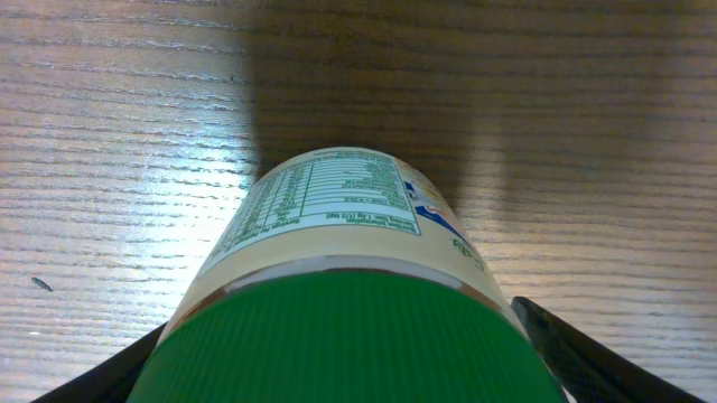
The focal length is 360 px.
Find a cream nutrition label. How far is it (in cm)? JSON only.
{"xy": [337, 189], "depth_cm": 7.1}
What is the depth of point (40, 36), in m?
0.091
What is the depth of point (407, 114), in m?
0.101
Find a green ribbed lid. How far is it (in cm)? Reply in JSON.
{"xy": [332, 336], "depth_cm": 4.3}
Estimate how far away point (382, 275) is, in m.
0.050
